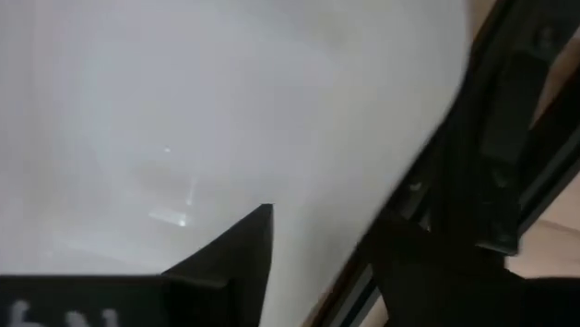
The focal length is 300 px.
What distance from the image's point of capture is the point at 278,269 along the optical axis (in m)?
0.210

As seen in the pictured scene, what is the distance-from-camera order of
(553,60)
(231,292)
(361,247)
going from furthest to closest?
(361,247)
(553,60)
(231,292)

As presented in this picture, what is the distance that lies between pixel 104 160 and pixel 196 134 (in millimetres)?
53

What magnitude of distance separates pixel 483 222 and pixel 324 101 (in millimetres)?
90

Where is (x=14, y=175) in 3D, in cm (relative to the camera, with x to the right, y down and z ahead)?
(-15.1, 0.7, 16.2)

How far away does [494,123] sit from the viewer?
0.135 m

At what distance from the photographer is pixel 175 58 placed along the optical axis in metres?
0.137

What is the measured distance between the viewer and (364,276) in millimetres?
197

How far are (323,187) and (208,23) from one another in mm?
104

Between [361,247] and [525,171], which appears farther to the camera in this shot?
[361,247]

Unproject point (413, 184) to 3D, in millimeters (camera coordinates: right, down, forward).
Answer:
(69, 12, 165)

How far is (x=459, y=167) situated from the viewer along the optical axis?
13.8 centimetres

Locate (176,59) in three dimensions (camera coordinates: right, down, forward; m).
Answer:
(-0.052, -0.048, 0.137)

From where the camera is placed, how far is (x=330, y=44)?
0.137 metres

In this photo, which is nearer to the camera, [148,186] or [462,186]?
[462,186]

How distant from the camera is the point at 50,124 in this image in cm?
14.9

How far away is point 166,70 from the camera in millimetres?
139

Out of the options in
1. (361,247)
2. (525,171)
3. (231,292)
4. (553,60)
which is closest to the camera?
(231,292)

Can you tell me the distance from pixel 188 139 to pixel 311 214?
0.280ft

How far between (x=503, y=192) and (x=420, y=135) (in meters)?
0.048

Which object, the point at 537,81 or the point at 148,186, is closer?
the point at 537,81

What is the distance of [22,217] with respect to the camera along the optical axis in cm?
17.6
